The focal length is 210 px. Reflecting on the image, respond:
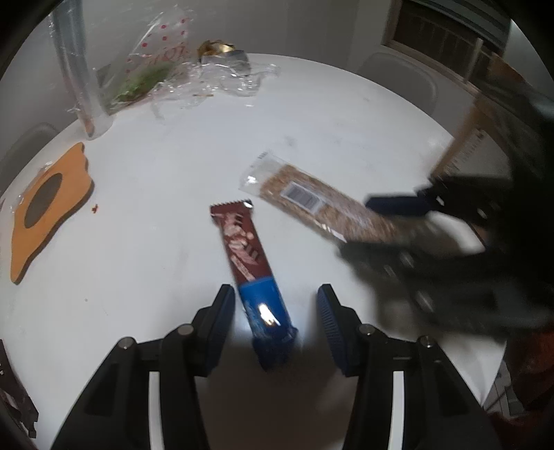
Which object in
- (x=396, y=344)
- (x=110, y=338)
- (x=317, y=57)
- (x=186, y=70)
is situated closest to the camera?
(x=396, y=344)

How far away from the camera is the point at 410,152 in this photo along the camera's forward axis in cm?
23.1

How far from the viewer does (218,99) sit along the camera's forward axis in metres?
0.268

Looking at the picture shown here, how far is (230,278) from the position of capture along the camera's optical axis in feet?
0.437

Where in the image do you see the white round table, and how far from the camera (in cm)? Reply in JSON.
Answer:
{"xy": [155, 269], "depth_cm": 13.2}

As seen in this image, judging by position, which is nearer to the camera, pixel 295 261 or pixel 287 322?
pixel 287 322

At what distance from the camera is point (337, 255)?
0.147 metres

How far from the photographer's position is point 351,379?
0.103 m

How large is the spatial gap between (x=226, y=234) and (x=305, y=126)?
7.01 inches

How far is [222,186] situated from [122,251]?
0.101 meters

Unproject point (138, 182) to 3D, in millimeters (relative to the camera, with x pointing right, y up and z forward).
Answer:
(-135, 51, 174)

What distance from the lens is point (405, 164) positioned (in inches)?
8.43

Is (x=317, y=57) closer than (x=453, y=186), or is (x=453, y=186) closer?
(x=453, y=186)

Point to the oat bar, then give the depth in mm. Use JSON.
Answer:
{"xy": [311, 200], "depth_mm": 159}

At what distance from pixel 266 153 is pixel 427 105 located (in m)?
0.955

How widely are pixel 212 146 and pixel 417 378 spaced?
0.241m

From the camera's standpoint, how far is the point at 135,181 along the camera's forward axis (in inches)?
6.88

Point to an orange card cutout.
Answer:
[45, 204]

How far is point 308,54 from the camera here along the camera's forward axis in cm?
106.7

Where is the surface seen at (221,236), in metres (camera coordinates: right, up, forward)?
(-0.039, -0.002, 0.149)
